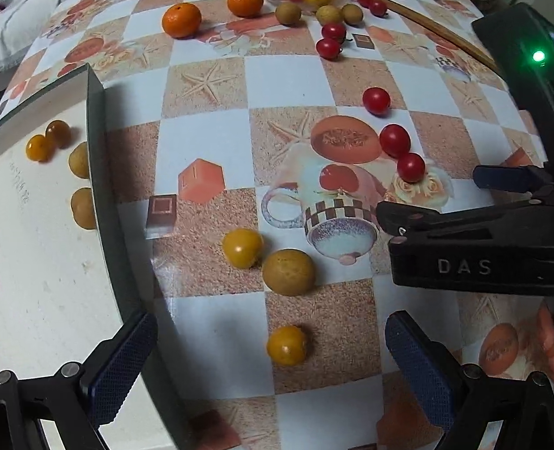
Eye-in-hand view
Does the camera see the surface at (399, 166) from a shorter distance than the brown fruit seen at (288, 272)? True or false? False
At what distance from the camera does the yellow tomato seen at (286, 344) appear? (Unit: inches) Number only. 5.3
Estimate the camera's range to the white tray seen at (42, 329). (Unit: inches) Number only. 5.1
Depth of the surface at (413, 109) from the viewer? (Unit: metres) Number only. 0.204
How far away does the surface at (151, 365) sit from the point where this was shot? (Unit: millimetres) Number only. 123
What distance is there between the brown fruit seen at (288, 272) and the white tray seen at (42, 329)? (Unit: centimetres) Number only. 17.6
